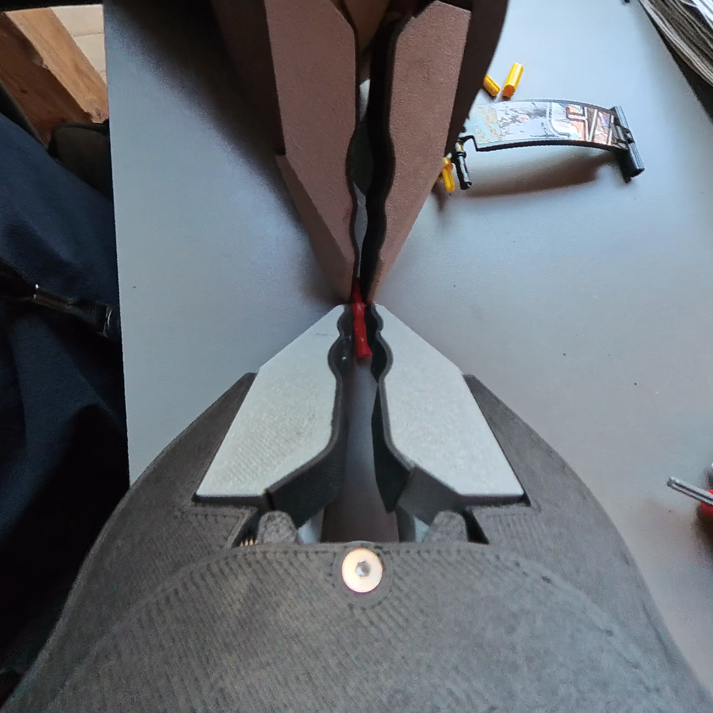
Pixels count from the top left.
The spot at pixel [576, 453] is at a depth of 14.2 centimeters.
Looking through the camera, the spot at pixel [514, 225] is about 16.1 centimeters away.
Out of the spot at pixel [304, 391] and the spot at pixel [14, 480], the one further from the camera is the spot at pixel [14, 480].
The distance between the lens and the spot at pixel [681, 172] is 16.8 centimeters.
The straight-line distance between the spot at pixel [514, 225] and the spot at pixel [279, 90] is 12.3 centimeters.
